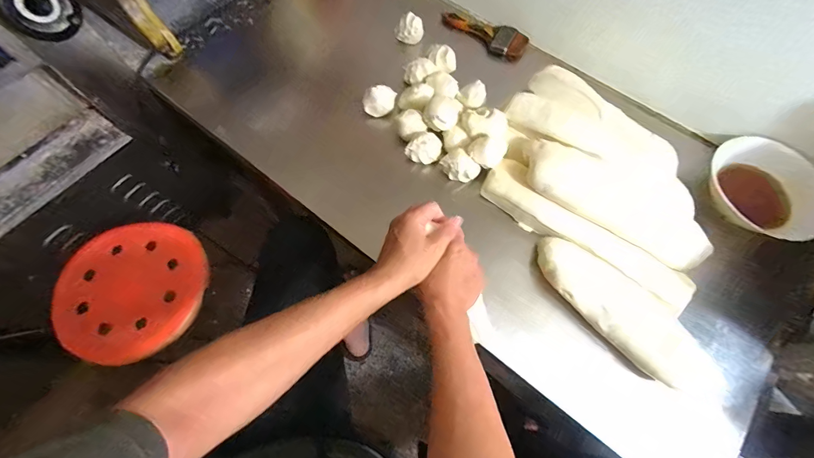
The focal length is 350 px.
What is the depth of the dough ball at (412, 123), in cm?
64.1
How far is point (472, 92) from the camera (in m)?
0.654
